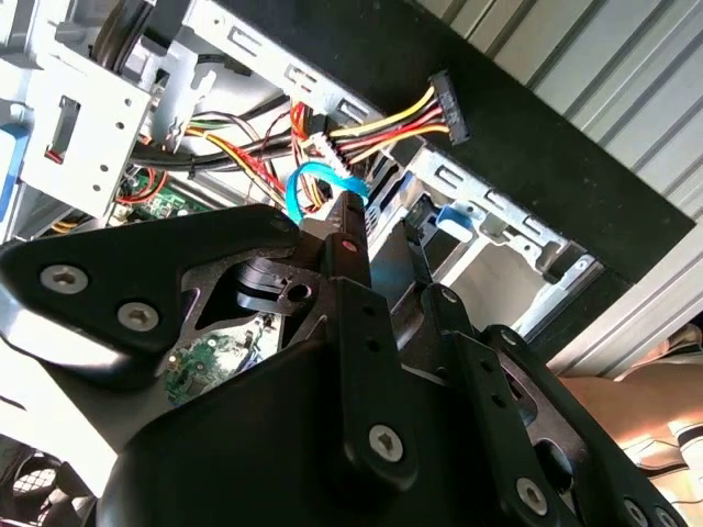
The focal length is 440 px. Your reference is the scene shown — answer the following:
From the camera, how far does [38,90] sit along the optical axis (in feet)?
0.525

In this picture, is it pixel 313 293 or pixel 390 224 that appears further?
pixel 390 224

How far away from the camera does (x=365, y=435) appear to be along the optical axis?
0.064 m

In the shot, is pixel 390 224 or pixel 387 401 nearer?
pixel 387 401

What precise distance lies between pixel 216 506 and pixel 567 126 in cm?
16.7

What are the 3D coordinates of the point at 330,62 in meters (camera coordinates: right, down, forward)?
(-0.007, -0.069, 0.149)

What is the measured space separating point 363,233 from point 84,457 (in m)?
0.092

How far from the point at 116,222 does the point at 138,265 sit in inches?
11.36

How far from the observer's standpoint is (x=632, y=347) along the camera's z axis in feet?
1.484

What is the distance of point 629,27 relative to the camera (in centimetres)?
30.6

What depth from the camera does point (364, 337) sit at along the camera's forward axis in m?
0.085

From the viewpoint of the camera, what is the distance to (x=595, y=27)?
1.001ft

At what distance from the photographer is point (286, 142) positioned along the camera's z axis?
0.267 meters

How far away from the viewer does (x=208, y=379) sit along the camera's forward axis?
0.432 meters

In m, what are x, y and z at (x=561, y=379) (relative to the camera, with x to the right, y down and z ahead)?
(0.226, 0.126, 0.460)

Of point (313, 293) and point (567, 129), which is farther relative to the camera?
point (567, 129)

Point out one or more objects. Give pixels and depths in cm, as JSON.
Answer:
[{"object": "black connector", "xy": [446, 104], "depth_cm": 14.2}]

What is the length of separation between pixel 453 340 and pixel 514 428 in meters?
0.025
